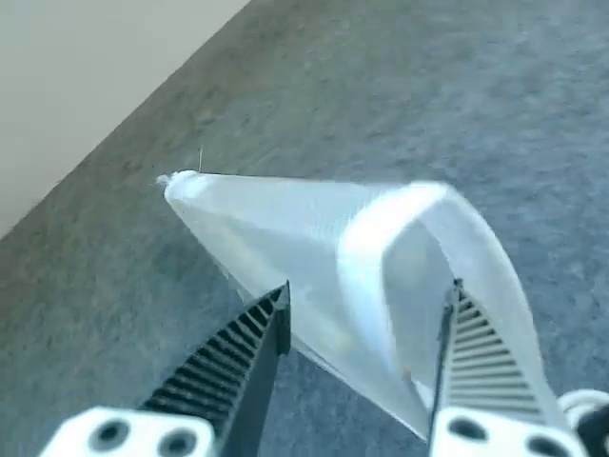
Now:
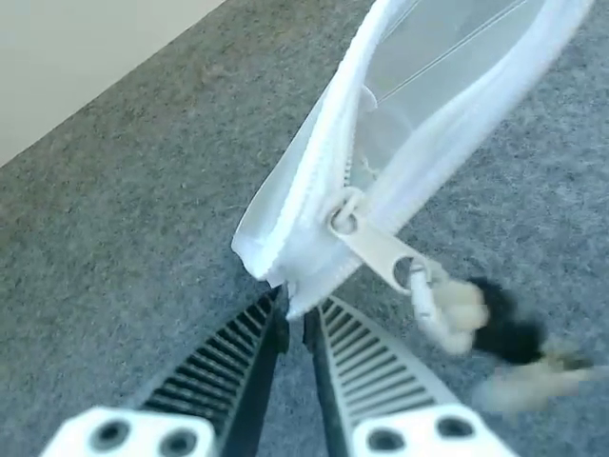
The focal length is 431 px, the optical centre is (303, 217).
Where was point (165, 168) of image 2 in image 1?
[170, 216]
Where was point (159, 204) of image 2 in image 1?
[171, 252]
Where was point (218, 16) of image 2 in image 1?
[198, 60]
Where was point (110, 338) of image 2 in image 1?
[146, 385]
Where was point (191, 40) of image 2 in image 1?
[176, 87]
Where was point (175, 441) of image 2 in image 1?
on the gripper
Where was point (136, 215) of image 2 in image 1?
[151, 265]
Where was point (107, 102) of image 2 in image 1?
[104, 155]
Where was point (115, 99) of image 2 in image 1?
[112, 152]
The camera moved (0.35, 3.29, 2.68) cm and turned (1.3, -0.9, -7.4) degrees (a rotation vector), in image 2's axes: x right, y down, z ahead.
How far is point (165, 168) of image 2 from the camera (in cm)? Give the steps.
Same point in image 1: (170, 216)
Lens distortion: small
Without the rotation = (170, 216) rotated by (-1.3, 0.9, 7.4) degrees = (178, 209)
Shift in y = 209 − 168 = 41 px
Pixels from centre = 209 − 217 = -8 px
Depth = (focal length × move down − pixels from centre × move ahead) ÷ shift = (431 × 3.29 − (-8) × 2.68) ÷ 41 = (1417.99 − (-21.44)) ÷ 41 = 1439.43 ÷ 41 = 35.1 cm
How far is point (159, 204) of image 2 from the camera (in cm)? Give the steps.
Same point in image 1: (171, 252)
Lens distortion: small
Without the rotation = (171, 252) rotated by (-1.3, 0.9, 7.4) degrees = (174, 245)
Shift in y = 245 − 204 = 41 px
Pixels from centre = 245 − 217 = 28 px
Depth = (focal length × move down − pixels from centre × move ahead) ÷ shift = (431 × 3.29 − 28 × 2.68) ÷ 41 = (1417.99 − 75.04) ÷ 41 = 1342.95 ÷ 41 = 32.8 cm
